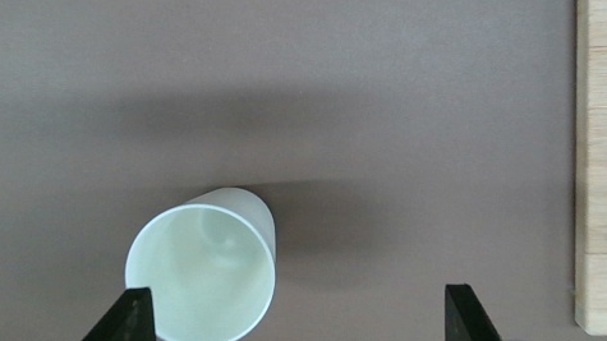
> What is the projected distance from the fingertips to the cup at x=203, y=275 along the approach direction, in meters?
Approx. 0.132 meters
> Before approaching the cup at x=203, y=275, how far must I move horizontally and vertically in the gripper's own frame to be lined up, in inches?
2.6 inches to the left, 2.2 inches down
